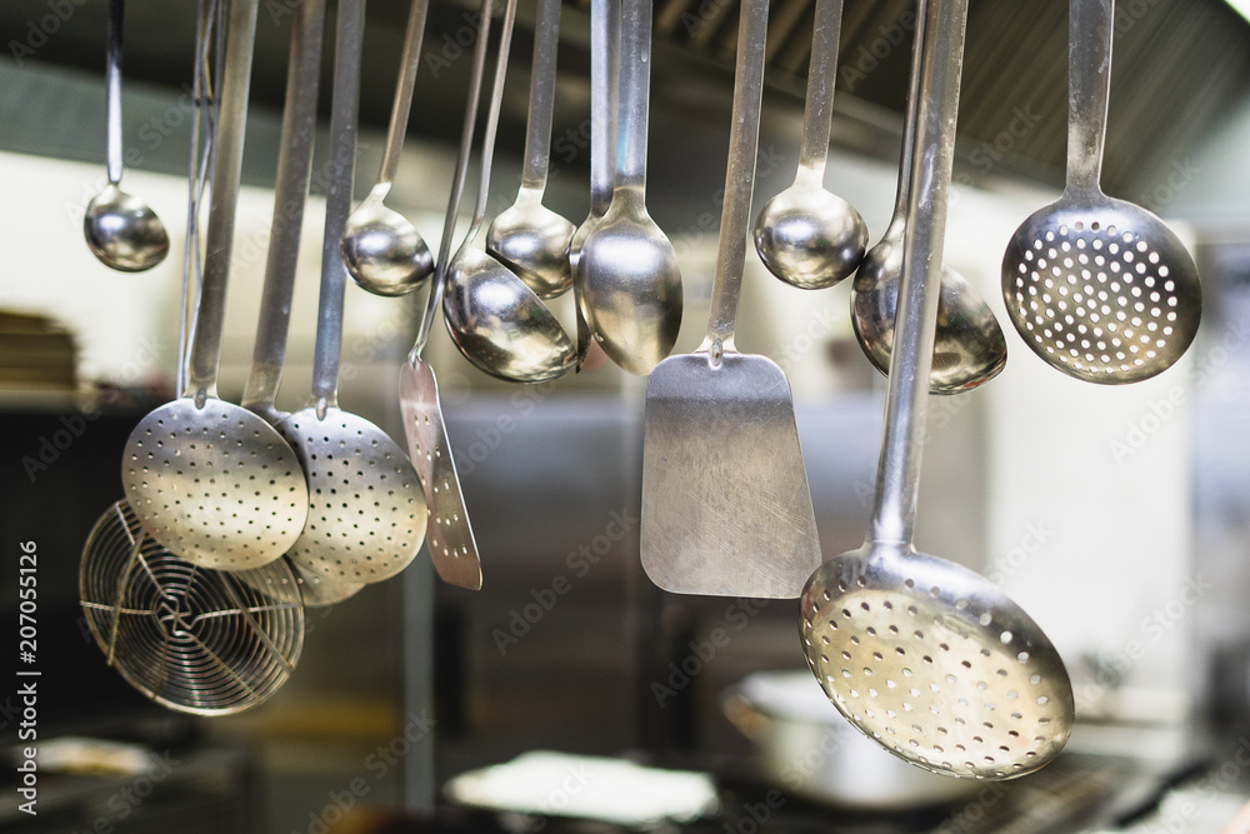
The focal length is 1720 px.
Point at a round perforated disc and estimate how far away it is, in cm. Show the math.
Pixel: (936, 665)
Edges: (806, 588), (1064, 743)
Span in pixels = sqrt((1064 - 806)^2 + (743 - 588)^2) = 301 px
True span: about 13.4 cm
Depth = focal length * true span / span in pixels = 1720 * 13.4 / 301 = 76.6 cm
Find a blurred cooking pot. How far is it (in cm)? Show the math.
Pixel: (826, 749)
Edges: (724, 694), (954, 802)
Span in pixels = sqrt((954 - 724)^2 + (802 - 694)^2) = 254 px
True span: about 30.3 cm
Depth = focal length * true span / span in pixels = 1720 * 30.3 / 254 = 205.2 cm
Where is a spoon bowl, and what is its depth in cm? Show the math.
Pixel: (124, 231)
Edges: (93, 199), (158, 263)
Span in pixels = sqrt((158 - 93)^2 + (263 - 199)^2) = 91 px
True span: about 5.7 cm
Depth = focal length * true span / span in pixels = 1720 * 5.7 / 91 = 107.7 cm
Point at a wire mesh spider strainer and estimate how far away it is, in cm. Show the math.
Pixel: (186, 622)
Edges: (84, 562), (284, 679)
Span in pixels = sqrt((284 - 84)^2 + (679 - 562)^2) = 232 px
True span: about 14.9 cm
Depth = focal length * true span / span in pixels = 1720 * 14.9 / 232 = 110.5 cm
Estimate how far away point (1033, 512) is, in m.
2.792
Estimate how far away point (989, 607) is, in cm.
75.0
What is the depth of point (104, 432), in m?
1.859
